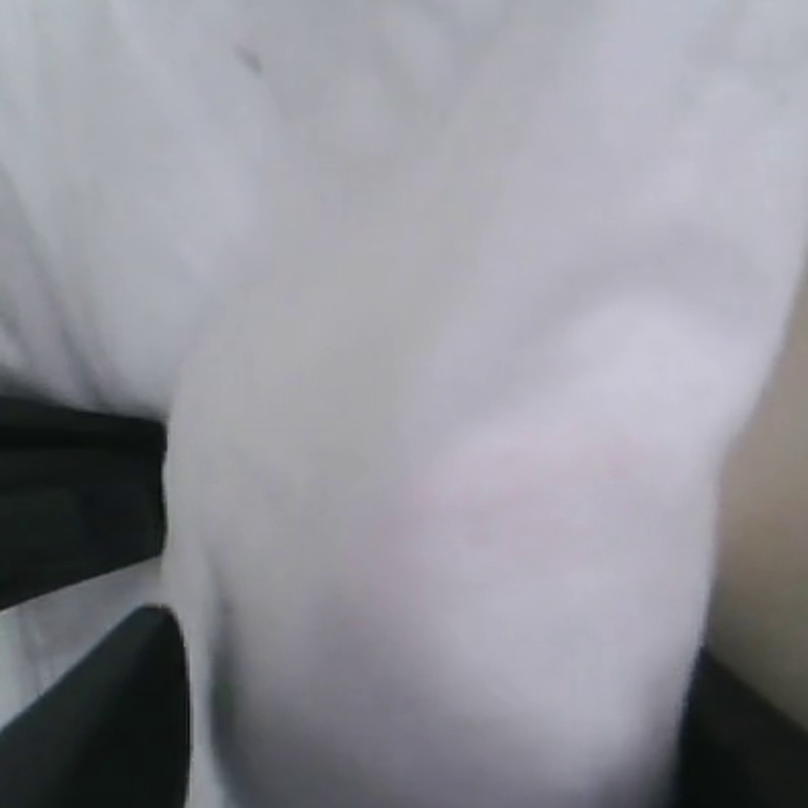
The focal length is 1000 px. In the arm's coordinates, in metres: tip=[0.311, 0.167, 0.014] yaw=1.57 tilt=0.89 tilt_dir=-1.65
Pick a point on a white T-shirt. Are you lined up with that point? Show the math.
White T-shirt: at (447, 370)
Where the gripper would land if it went straight down: (398, 676)
Error right in the image: about 0.011 m
Error up in the image: about 0.041 m
Image right, in the arm's axes = (cos(yaw), sin(yaw)) = (cos(1.57), sin(1.57)) = (0.001, 1.000)
Image up, in the arm's axes = (-sin(yaw), cos(yaw)) = (-1.000, 0.001)
Move = error right * image right + error up * image up = 0.011 * (0.001, 1.000) + 0.041 * (-1.000, 0.001) = (-0.041, 0.011) m
New position = tip + move = (0.311, 0.167) + (-0.041, 0.011) = (0.270, 0.178) m
Distance to move = sqrt((-0.041)^2 + 0.011^2) = 0.042 m
Lined up (within 0.02 m)? 0.042 >= 0.02, so no
